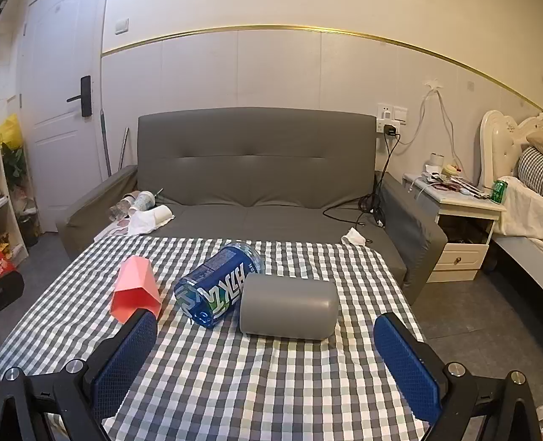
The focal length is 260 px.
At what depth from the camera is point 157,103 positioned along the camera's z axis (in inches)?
45.63

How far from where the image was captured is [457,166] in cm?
121.3

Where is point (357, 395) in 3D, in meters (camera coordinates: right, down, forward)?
(0.088, 0.173, 0.207)

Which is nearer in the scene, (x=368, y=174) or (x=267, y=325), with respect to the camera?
(x=267, y=325)

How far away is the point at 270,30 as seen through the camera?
1.004 m

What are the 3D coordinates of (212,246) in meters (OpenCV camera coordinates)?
(-0.107, 0.046, 0.460)

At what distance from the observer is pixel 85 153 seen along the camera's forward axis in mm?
1270

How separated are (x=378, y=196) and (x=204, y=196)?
80.5cm

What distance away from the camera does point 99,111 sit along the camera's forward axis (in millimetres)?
1165

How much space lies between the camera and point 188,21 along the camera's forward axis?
977 millimetres

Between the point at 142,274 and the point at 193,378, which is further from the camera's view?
the point at 142,274

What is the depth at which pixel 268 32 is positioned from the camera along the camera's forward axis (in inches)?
39.75

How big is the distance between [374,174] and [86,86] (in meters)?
1.656

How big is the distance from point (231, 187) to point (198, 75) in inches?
23.42

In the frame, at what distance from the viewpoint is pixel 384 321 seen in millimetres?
95

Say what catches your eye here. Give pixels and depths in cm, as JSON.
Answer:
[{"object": "blue printed cup", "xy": [218, 287], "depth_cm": 28.0}, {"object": "nightstand", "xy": [465, 223], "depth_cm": 112.1}, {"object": "grey cup", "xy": [288, 308], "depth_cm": 25.5}]

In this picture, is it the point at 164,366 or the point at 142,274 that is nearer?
the point at 164,366

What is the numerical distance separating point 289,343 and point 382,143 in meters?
1.161
